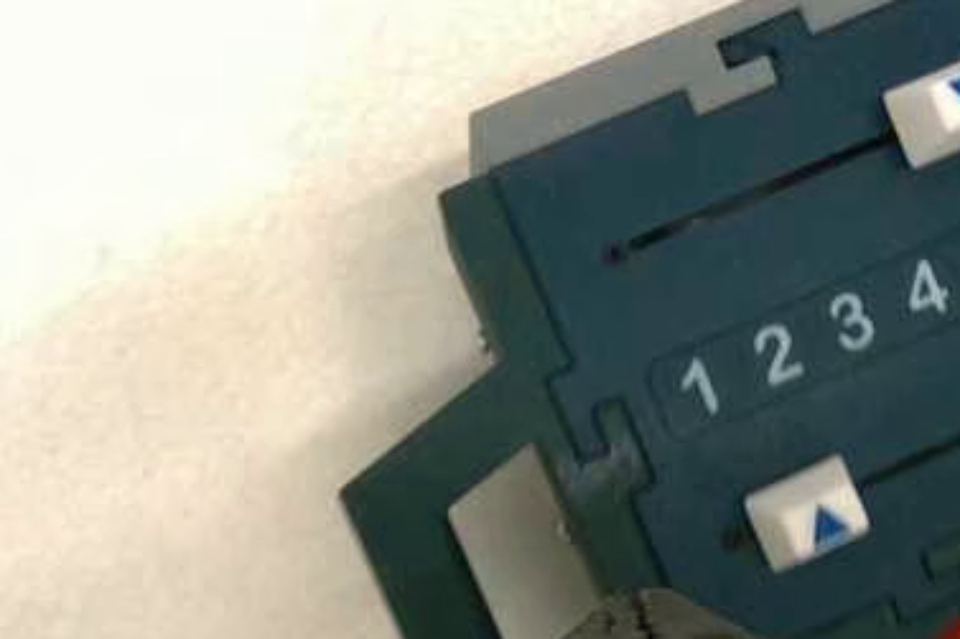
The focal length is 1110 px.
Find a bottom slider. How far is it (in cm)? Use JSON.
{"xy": [805, 520], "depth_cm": 18.7}
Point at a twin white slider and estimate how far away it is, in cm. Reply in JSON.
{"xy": [951, 108], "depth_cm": 18.4}
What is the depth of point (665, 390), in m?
0.199
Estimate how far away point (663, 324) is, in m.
0.198
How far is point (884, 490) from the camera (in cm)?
20.3
